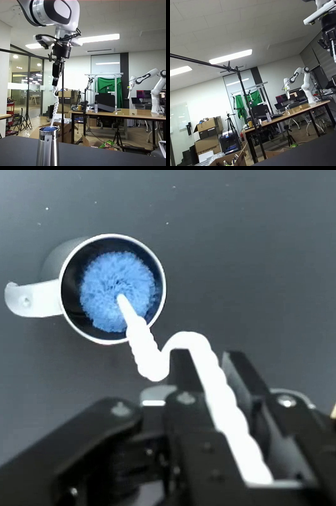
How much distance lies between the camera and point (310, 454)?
0.100 m

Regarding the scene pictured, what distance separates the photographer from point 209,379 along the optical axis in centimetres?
14.8

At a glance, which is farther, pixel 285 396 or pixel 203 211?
pixel 203 211

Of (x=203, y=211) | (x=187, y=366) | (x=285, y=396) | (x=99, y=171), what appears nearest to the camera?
(x=285, y=396)

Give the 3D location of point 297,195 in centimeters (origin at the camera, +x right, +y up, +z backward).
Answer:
(17.2, 19.1, -63.4)

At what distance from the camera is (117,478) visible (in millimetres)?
121

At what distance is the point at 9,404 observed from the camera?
571mm

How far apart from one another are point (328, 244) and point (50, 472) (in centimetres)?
63.5

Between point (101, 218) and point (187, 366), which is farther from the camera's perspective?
point (101, 218)

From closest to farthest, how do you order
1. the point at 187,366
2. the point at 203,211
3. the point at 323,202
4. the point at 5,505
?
the point at 5,505
the point at 187,366
the point at 203,211
the point at 323,202

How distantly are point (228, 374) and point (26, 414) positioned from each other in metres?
0.469

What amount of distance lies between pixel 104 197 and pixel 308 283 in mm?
306

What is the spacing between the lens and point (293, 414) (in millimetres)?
125

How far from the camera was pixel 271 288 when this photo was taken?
2.122 feet

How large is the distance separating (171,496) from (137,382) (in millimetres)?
521

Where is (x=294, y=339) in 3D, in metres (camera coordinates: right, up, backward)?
(0.177, -0.001, -0.671)

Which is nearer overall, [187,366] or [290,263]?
[187,366]

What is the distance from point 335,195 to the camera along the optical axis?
650mm

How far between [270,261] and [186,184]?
0.508 feet

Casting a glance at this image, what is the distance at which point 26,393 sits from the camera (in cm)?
57.5

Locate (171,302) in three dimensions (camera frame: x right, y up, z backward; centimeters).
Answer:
(0.4, 4.7, -61.0)

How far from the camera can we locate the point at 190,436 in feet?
0.340

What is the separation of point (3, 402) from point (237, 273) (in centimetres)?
34.8
